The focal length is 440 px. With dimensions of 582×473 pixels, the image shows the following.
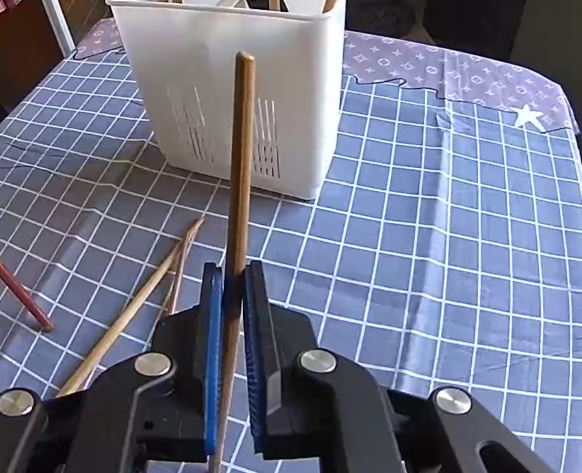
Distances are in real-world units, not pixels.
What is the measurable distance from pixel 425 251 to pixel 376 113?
0.484 feet

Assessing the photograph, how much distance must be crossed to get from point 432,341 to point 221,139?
0.199 m

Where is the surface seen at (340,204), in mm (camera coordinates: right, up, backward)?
(38, 23, -330)

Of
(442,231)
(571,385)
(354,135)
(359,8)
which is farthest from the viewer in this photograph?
(359,8)

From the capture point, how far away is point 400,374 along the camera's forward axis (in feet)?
0.840

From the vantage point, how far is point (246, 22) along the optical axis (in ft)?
0.680

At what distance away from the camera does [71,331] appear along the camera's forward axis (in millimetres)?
271

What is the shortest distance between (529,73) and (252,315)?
0.475 m

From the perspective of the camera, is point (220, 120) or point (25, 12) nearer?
point (220, 120)

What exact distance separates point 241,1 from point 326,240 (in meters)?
0.175

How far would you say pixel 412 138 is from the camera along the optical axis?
0.366m

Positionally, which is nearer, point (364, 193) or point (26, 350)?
point (26, 350)

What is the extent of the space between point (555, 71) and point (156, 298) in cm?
98.7

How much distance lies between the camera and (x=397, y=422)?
76 mm

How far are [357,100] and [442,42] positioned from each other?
134.1 centimetres

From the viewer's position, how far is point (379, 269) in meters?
0.298

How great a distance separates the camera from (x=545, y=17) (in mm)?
803

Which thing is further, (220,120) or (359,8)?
(359,8)

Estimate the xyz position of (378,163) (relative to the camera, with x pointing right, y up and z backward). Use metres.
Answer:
(0.073, 0.058, -0.352)

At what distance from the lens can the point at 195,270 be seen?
29.9cm

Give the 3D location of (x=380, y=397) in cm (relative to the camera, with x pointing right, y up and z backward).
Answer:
(1.7, -3.0, -7.5)

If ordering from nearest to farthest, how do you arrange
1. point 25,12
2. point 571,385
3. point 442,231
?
point 571,385 → point 442,231 → point 25,12

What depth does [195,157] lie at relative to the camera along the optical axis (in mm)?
328
